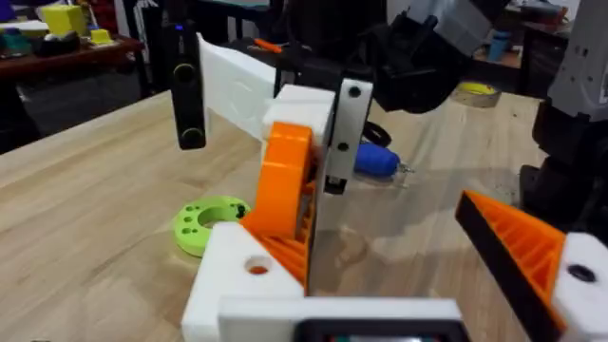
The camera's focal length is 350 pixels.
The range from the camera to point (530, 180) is 503 millimetres.
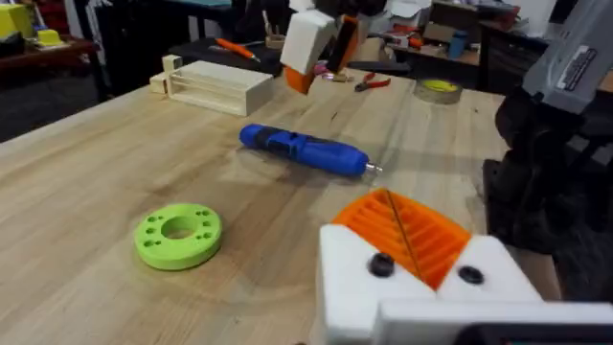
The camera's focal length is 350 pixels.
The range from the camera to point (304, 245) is 391 millimetres.
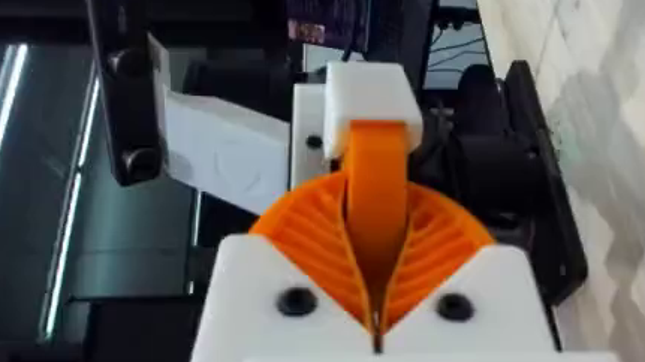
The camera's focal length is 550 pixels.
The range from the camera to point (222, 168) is 321 millimetres.
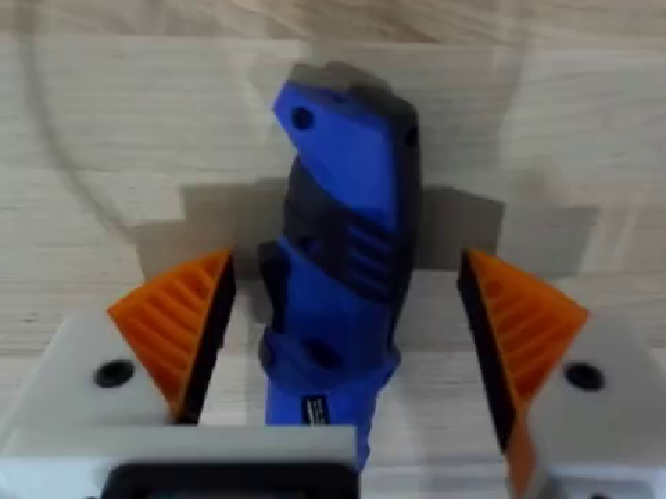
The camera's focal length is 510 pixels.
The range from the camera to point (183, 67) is 164 millimetres.
